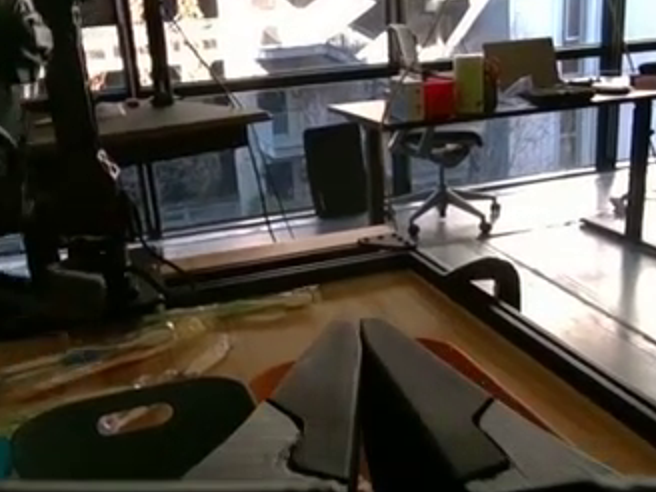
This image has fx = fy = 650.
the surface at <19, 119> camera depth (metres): 0.39
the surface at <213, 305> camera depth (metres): 0.75
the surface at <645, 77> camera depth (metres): 2.88
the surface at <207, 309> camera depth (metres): 0.73
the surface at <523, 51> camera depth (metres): 2.79
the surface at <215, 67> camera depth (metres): 3.51
